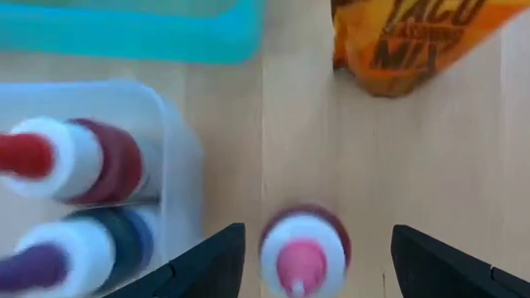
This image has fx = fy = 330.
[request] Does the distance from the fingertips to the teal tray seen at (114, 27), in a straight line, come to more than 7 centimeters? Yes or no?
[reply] yes
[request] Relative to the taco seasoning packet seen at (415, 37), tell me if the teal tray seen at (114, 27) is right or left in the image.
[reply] left
